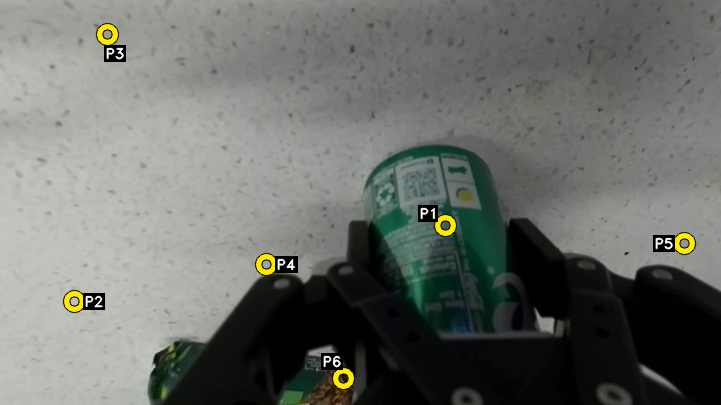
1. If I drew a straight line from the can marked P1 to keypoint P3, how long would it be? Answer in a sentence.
The distance of the can marked P1 from keypoint P3 is about 5.4 inches.
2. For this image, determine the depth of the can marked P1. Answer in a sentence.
The distance from the camera to the can marked P1 is 5.7 inches.
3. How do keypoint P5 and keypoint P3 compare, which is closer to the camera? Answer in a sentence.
Between keypoint P5 and keypoint P3, the lens is nearest to keypoint P3.
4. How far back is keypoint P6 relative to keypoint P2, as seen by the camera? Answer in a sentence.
In this image, keypoint P6 is behind keypoint P2 by roughly 1.7 inches.
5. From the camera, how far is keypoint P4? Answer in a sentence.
From the viewpoint of this photo, keypoint P4 is 8.5 inches away.
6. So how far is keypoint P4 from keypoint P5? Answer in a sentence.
The real-world distance between keypoint P4 and keypoint P5 is approximately 9.5 inches.
